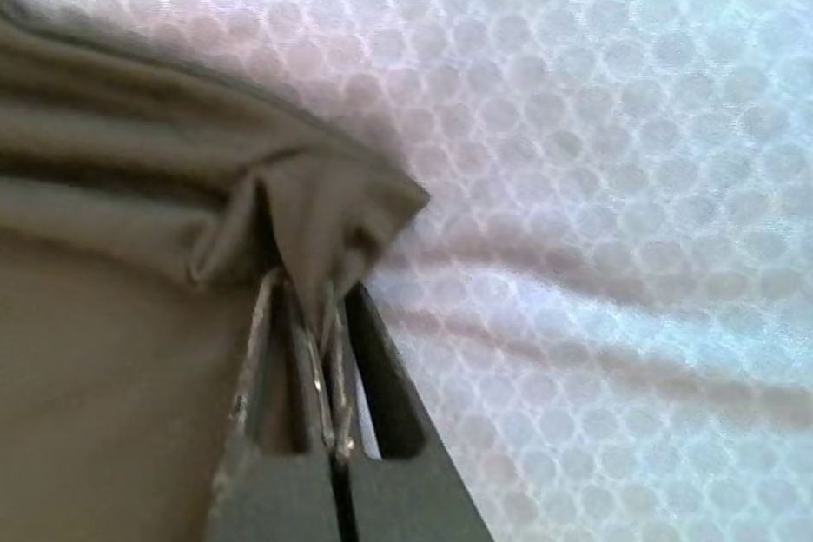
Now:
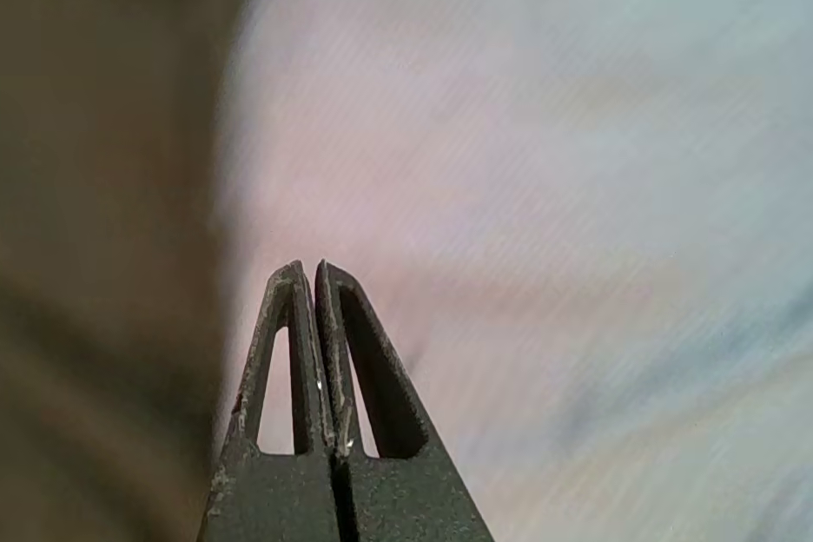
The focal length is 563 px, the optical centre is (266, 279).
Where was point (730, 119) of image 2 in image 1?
out of view
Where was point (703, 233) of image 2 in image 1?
out of view
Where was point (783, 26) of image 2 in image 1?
out of view
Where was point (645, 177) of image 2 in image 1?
out of view
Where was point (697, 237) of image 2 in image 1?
out of view
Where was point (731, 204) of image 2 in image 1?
out of view
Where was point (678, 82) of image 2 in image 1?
out of view
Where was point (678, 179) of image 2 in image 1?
out of view
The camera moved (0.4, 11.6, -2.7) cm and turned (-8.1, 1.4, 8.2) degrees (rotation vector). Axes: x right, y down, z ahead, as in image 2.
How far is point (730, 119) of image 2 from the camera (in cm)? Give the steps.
In image 1: out of view, so can't triangulate
Depth by eye ≈ 15.2 cm
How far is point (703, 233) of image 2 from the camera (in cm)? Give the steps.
In image 1: out of view, so can't triangulate
Depth by eye ≈ 16.0 cm
